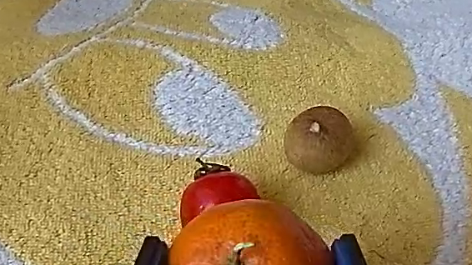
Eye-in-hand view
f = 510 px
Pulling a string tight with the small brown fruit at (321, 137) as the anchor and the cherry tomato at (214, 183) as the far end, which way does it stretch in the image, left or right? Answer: Left.
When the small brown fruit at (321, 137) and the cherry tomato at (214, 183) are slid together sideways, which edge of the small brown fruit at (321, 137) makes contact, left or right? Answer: Left.
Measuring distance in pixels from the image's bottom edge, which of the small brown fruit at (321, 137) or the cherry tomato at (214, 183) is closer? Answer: The cherry tomato.
